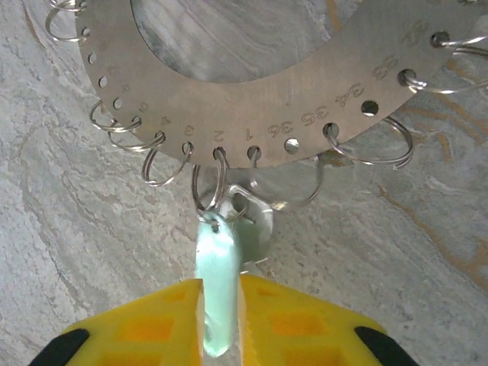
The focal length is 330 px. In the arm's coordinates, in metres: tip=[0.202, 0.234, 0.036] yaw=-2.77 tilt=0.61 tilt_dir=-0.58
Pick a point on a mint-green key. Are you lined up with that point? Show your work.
Mint-green key: pixel (220, 258)
Spot straight below the gripper: (231, 285)
Error right in the picture: about -0.002 m
Error up in the picture: about 0.008 m
Picture right, in the arm's axes = (cos(yaw), sin(yaw)) = (cos(-2.77), sin(-2.77)) = (-0.932, -0.363)
Picture up, in the arm's axes = (-sin(yaw), cos(yaw)) = (0.363, -0.932)
Move = error right * picture right + error up * picture up = -0.002 * (-0.932, -0.363) + 0.008 * (0.363, -0.932) = (0.005, -0.007) m
New position = tip + move = (0.202, 0.234) + (0.005, -0.007) = (0.207, 0.227) m
Distance to move = sqrt(0.005^2 + (-0.007)^2) = 0.009 m
Lined up (within 0.02 m)? 0.009 < 0.02, so yes
